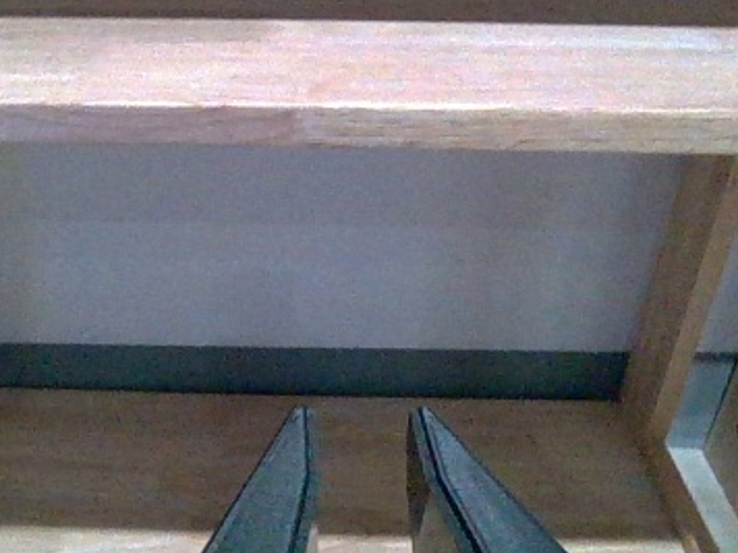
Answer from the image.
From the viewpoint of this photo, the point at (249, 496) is 8.1 centimeters away.
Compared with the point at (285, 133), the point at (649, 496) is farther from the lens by 40.4 centimeters.
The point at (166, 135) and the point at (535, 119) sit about 13.8 centimeters from each other.
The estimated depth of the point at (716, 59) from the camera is 37.2 centimeters.
